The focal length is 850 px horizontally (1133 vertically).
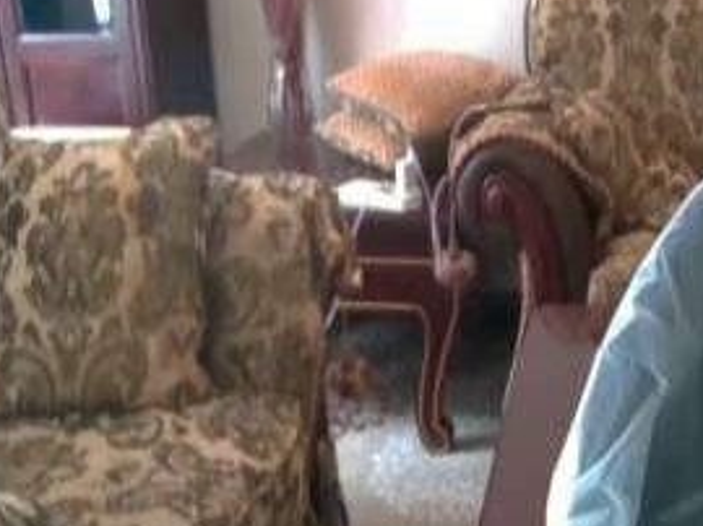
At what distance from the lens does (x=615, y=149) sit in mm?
2115

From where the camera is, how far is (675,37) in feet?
7.878

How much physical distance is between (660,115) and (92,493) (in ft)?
5.872

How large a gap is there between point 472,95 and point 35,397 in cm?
140.5

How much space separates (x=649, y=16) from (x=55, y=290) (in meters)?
1.717

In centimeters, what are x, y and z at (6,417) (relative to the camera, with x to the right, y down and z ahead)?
(-57.4, 20.0, 157.6)

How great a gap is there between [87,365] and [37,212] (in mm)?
247

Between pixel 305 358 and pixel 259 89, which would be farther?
pixel 259 89

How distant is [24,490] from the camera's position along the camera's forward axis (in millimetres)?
1349

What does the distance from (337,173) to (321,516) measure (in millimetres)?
1089

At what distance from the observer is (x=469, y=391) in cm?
244.8

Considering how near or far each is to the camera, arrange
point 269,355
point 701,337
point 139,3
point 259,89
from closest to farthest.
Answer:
1. point 701,337
2. point 269,355
3. point 139,3
4. point 259,89

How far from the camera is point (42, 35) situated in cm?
294.4

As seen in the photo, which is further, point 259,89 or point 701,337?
point 259,89

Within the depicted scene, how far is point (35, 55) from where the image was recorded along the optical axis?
2966mm

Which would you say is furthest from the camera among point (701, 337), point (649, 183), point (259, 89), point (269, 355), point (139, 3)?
point (259, 89)

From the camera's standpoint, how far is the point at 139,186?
162.0cm

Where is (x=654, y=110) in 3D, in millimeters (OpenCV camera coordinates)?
(904, -345, 2425)

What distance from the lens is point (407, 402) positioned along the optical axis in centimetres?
256.5

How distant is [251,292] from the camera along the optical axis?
163.4 centimetres

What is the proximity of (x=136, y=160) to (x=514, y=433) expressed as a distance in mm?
818

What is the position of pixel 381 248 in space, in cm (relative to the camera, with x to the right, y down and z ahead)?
(8.7, -2.8, 225.2)
